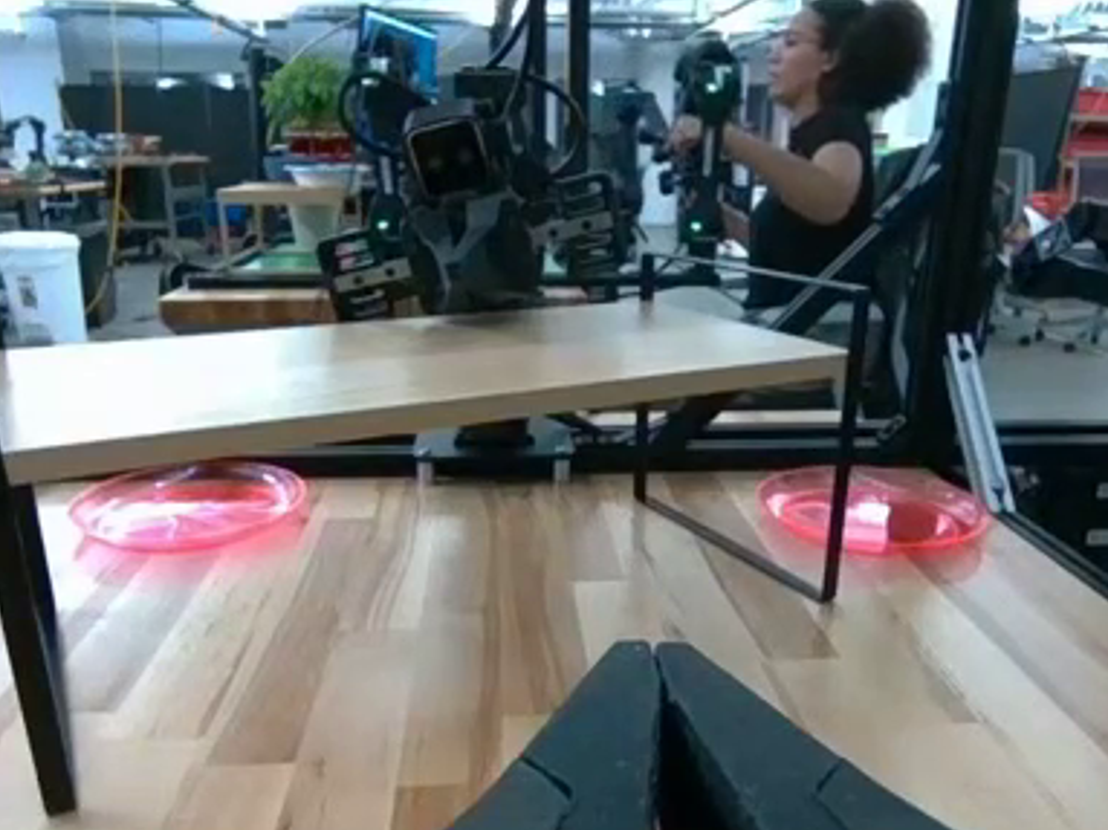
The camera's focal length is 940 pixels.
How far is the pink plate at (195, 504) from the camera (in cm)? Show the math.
Actual span ≈ 15.4 cm
Edge pixels: (77, 521), (304, 492)
Span in pixels = √((304 − 77)² + (521 − 492)²) = 229 px
Depth = focal length × actual span / span in pixels = 940 × 15.4 / 229 = 63.2 cm
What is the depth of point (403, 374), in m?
0.409
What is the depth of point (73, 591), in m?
0.553
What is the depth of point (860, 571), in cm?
58.9
